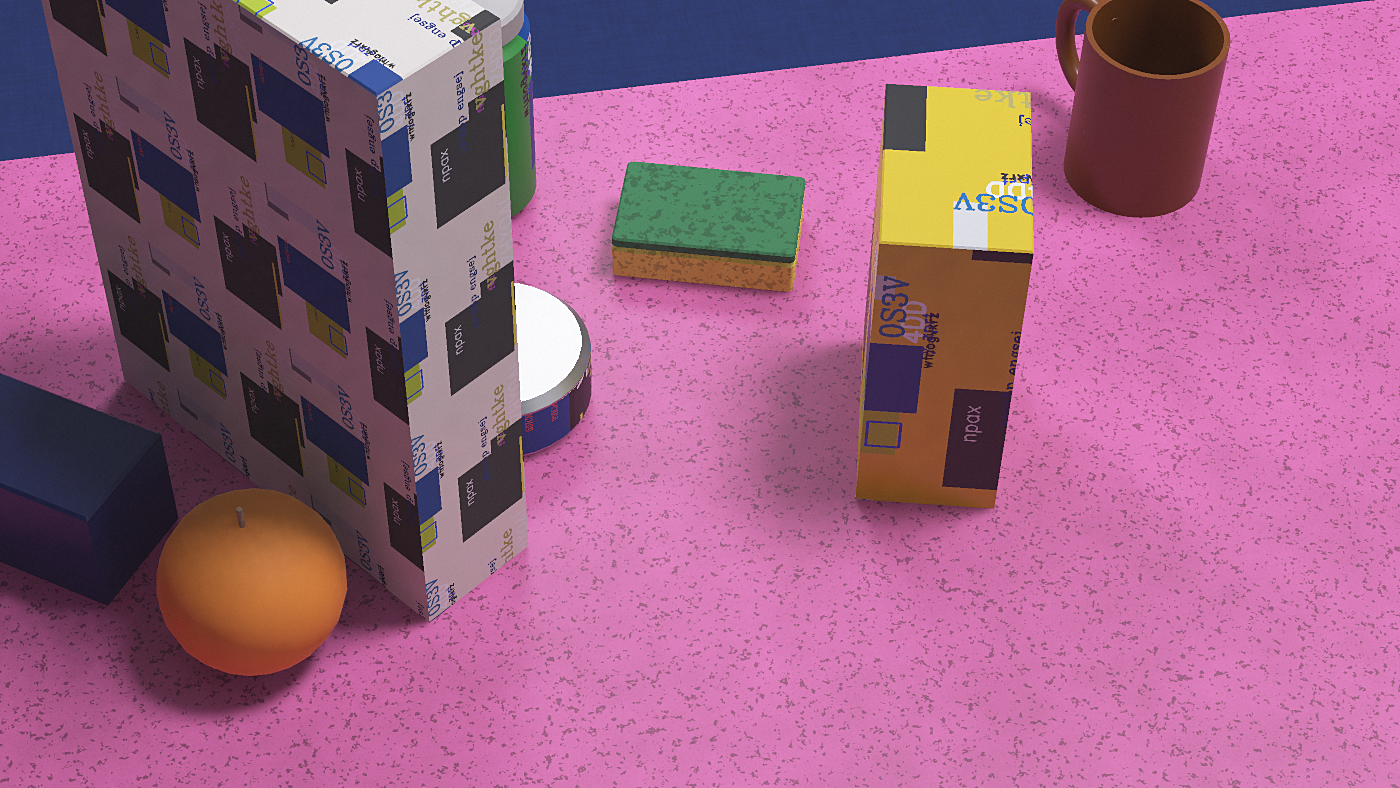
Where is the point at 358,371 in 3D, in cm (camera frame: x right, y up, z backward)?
(-13.2, 0.9, -97.6)

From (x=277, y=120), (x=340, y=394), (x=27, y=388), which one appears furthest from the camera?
(x=27, y=388)

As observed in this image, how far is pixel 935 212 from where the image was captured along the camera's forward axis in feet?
3.313

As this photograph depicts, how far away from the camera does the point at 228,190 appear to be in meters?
0.970

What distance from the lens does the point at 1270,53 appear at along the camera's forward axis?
132.8 cm

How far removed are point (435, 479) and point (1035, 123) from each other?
1.412 ft

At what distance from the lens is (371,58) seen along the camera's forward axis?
0.863 meters

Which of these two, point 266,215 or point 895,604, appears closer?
point 266,215

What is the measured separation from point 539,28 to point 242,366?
4.784 feet

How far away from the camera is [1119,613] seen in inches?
42.14

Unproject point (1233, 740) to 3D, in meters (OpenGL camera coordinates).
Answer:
(0.217, -0.141, -1.026)

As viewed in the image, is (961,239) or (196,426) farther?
(196,426)

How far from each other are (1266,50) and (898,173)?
38.5 centimetres

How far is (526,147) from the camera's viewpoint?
1205mm

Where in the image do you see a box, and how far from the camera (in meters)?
(316, 257), 0.948 meters

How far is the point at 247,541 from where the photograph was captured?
3.278 feet

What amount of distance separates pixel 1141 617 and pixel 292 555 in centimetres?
35.6

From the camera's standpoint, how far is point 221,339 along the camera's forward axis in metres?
1.052
